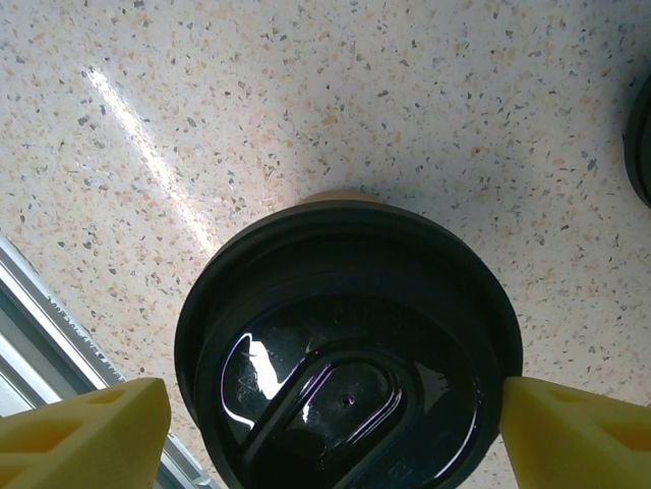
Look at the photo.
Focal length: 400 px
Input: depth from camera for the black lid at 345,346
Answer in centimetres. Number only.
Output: 8.5
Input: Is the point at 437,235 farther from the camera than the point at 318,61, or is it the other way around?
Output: point at 318,61
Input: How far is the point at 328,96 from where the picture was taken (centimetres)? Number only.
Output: 16.5
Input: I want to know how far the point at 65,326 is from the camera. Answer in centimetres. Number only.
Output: 20.3
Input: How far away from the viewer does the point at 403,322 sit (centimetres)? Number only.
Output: 8.2
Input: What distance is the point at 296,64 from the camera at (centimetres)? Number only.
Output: 16.1
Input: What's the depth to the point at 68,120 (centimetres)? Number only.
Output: 17.0
